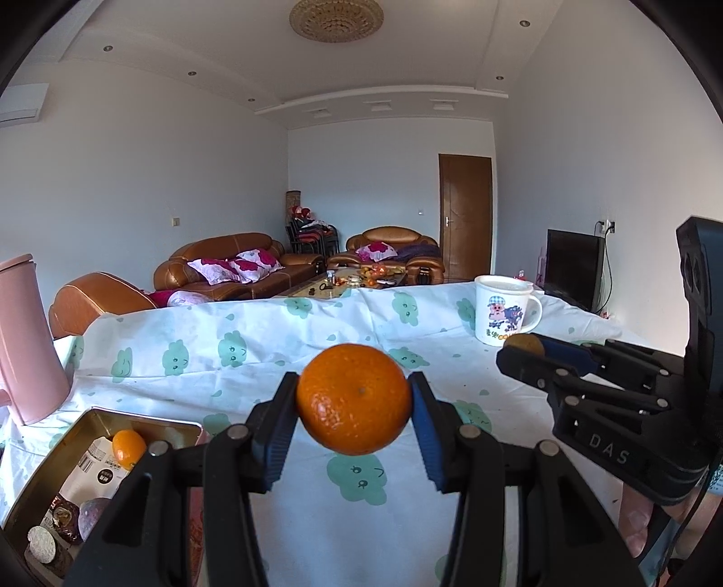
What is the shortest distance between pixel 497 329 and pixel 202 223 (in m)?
3.24

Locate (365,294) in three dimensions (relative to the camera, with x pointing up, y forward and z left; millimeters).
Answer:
(25, 461, -19)

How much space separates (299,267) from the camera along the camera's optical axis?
3.34m

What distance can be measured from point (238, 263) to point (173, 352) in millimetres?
2531

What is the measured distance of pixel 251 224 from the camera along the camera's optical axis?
361.7cm

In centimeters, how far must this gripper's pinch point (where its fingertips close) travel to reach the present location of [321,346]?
27.6

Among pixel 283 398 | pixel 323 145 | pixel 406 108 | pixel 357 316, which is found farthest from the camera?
pixel 323 145

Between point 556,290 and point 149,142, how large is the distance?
3.81 m

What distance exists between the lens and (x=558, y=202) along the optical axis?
1.93 metres

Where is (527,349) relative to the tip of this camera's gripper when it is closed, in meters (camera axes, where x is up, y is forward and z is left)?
(0.010, 0.013, -0.105)

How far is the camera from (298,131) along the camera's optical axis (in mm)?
4165

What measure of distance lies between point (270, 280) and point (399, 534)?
9.023 feet

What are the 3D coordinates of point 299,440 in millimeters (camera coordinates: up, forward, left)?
(-117, 224, 48)

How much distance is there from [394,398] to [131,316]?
0.46 m

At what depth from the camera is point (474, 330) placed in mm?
450

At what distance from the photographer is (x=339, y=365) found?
10.1 centimetres

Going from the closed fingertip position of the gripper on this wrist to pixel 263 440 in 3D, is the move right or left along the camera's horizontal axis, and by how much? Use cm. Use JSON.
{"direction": "left", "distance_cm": 2.7}

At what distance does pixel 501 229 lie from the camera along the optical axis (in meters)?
3.67

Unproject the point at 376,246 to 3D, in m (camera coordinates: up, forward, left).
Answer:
(0.838, 3.658, -0.301)

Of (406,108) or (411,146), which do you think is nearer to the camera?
(406,108)

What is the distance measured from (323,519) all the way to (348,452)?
4.14 inches

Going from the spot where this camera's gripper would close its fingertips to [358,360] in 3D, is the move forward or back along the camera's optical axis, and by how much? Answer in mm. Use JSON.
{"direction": "back", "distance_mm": 27}

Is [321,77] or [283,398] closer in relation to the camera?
[283,398]

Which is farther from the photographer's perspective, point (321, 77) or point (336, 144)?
point (336, 144)

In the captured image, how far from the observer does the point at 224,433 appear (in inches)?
2.92

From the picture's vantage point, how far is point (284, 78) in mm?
2471

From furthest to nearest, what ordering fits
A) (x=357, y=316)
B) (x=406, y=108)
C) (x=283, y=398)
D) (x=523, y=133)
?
1. (x=406, y=108)
2. (x=523, y=133)
3. (x=357, y=316)
4. (x=283, y=398)
